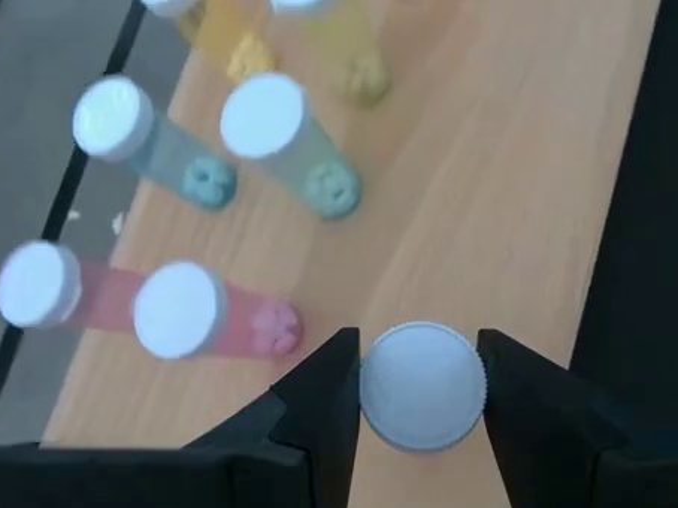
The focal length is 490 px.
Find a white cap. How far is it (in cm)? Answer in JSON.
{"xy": [421, 366], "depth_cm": 9.6}
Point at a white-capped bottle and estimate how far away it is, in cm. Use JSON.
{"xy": [126, 135], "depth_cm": 14.6}
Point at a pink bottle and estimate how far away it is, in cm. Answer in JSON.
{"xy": [193, 316], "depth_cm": 13.1}
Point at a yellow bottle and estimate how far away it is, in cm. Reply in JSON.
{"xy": [218, 32], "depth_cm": 18.1}
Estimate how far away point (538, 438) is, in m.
0.075
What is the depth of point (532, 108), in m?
0.181
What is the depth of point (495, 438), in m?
0.095
